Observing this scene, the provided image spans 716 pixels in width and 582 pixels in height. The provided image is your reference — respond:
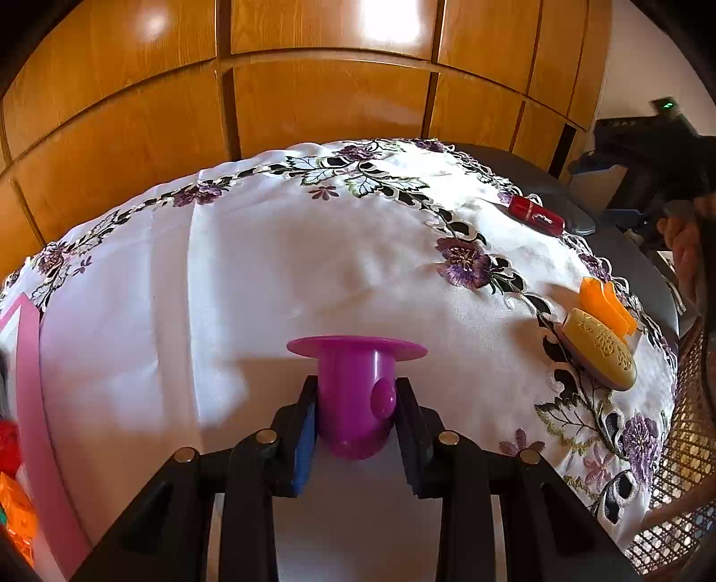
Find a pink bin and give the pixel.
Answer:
(31,403)

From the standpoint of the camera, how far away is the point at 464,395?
125 millimetres

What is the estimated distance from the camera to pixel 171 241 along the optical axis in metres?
0.186

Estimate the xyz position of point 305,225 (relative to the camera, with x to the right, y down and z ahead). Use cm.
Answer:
(-4.0, -6.9, 20.9)

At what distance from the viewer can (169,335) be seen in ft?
0.432

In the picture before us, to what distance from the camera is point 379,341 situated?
0.297 feet

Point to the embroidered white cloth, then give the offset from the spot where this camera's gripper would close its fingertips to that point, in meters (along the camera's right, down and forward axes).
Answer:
(278, 269), offset (-0.051, -0.063, 0.044)

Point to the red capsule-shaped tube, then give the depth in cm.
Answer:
[535,215], 24.3 cm

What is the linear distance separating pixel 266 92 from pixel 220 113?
74 millimetres

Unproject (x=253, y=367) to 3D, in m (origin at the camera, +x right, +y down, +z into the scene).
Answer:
(-0.051, 0.027, 0.127)

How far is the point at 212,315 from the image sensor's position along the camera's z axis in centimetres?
14.4

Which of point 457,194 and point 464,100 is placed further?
point 464,100

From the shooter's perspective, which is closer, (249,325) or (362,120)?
(249,325)

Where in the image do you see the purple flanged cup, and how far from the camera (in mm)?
(356, 394), 91 mm

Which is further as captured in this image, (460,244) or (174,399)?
(460,244)

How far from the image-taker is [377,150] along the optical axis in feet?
1.115

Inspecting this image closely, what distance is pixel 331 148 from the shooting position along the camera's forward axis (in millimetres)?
331

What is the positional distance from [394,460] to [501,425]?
0.057m

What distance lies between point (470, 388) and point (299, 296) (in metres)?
0.109

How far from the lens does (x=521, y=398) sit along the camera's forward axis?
12.4 centimetres

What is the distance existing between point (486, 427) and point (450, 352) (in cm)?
4.5
